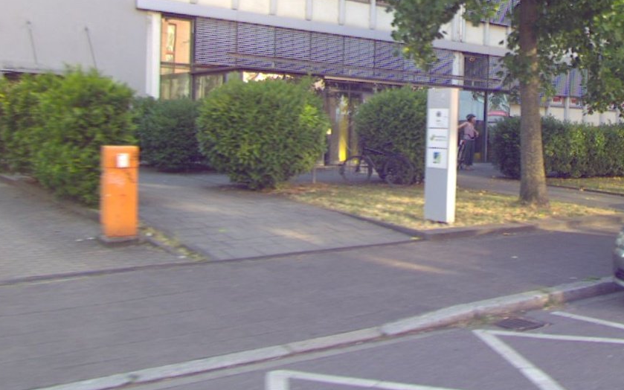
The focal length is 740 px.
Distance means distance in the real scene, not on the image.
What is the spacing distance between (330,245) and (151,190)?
5554 mm

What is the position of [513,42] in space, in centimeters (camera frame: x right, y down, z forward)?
(411, -298, 1454)

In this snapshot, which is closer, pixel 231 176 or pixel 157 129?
pixel 231 176

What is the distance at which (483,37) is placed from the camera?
3122 centimetres

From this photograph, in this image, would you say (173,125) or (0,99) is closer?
(0,99)

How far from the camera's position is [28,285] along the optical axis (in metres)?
7.37

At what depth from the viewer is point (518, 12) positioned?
13190 mm

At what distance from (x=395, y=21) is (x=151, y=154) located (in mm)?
8286

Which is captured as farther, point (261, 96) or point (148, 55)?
point (148, 55)

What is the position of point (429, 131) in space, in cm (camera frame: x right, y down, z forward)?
(188, -97, 1153)

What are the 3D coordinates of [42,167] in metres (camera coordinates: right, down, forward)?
(-4.29, -0.44, 12.50)

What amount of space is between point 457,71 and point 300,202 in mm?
19189

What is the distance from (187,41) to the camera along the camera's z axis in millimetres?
24203

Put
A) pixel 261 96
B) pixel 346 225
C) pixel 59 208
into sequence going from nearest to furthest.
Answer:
pixel 346 225 < pixel 59 208 < pixel 261 96

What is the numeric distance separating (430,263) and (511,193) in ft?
23.2

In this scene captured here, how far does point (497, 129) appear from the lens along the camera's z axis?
19.9m

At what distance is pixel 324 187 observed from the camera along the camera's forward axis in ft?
49.1

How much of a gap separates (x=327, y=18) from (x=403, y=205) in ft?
51.6

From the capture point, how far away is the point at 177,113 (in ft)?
59.8

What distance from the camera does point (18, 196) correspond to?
44.6 ft

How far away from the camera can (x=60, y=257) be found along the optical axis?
861cm

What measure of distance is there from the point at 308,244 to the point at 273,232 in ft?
2.29

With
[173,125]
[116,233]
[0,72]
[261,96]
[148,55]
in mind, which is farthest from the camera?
[148,55]
